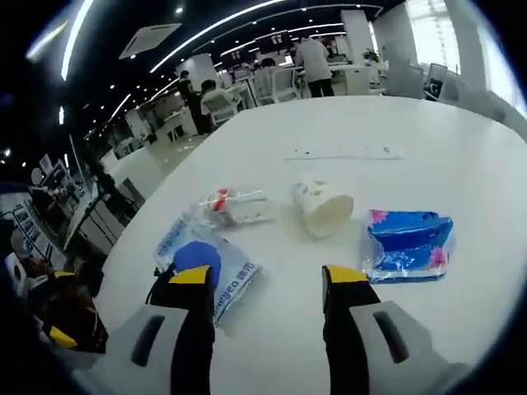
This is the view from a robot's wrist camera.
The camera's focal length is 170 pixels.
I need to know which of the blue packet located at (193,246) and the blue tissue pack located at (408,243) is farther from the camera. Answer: The blue packet sits farther back.
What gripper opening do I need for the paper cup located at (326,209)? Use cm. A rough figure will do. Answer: Roughly 6 cm.
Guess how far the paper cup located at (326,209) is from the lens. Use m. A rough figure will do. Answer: 0.21 m, roughly.
